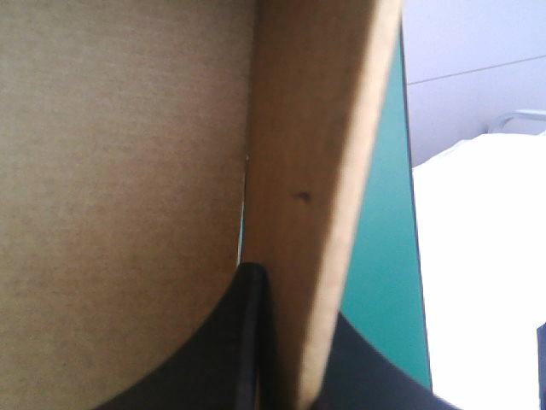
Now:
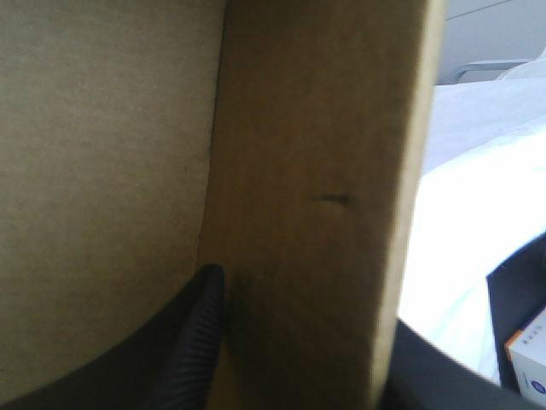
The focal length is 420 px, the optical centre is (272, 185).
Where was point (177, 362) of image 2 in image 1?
on the gripper
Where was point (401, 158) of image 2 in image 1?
moved
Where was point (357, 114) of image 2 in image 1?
moved
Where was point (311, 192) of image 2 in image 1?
moved
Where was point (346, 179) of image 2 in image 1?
moved
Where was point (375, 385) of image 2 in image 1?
on the gripper
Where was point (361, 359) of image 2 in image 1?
on the gripper
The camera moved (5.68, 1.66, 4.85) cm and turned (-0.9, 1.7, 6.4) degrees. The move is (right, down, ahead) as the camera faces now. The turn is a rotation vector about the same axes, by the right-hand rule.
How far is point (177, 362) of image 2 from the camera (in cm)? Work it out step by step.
Match in image 1: it moves with the camera, so can't triangulate
Estimated depth ≈ 7.3 cm
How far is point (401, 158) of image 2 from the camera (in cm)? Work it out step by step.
Match in image 1: it moved, so can't triangulate
Estimated depth ≈ 6.2 cm
